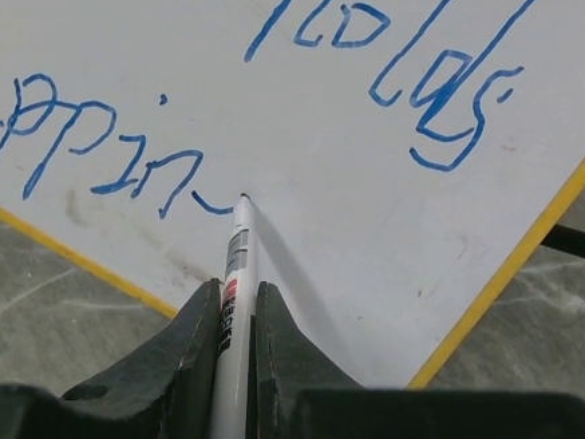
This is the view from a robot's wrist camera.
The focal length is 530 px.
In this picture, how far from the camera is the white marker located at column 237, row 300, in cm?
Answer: Approx. 13.8 centimeters.
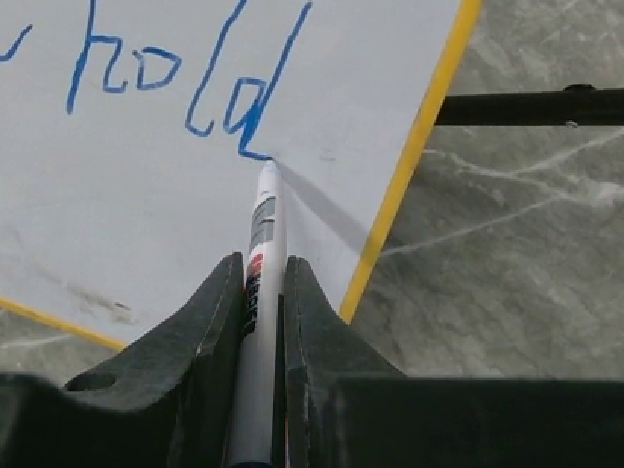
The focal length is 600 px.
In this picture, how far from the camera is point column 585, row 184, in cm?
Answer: Approx. 32.2 centimeters.
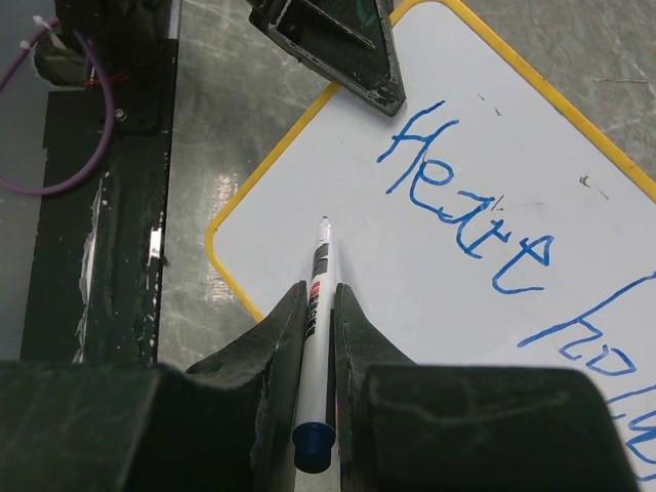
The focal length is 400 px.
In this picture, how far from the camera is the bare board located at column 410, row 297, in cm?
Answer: Approx. 23.7 centimeters.
